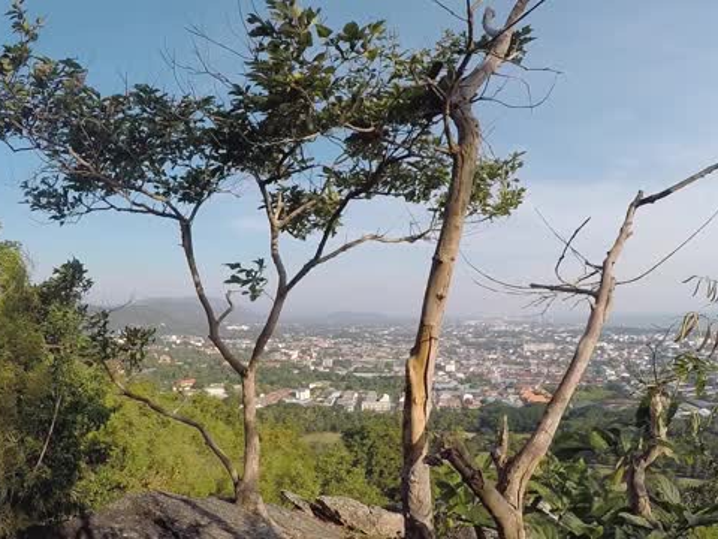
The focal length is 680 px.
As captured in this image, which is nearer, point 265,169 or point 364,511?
point 265,169

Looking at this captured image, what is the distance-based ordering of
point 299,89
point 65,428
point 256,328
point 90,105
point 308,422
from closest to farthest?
point 299,89
point 90,105
point 256,328
point 65,428
point 308,422

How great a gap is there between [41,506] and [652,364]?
7.22m

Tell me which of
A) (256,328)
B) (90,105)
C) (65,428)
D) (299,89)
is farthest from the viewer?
(65,428)

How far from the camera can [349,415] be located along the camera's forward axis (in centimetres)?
3750

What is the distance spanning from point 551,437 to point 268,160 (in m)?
3.54

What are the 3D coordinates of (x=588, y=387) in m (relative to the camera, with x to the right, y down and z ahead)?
(0.86, 0.44, 2.54)

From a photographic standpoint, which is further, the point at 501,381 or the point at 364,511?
the point at 364,511

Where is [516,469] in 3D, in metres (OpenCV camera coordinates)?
(0.48, 0.61, 2.06)

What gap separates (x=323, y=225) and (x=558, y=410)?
13.6ft

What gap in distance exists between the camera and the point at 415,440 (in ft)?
8.11

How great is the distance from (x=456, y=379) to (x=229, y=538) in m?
2.37

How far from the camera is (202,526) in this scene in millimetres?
5884

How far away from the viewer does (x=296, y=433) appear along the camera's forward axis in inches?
861

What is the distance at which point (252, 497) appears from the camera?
19.8ft

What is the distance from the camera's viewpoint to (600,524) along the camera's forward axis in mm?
1913

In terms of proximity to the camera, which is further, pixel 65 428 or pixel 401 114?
pixel 65 428

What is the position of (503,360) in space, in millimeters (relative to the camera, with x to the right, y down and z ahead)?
(794, 498, 3717)

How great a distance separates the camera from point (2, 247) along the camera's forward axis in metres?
8.37

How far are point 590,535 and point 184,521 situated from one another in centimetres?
501

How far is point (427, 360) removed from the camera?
2.56 meters

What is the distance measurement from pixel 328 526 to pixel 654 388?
258 inches

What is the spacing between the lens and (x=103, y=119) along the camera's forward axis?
5095 millimetres
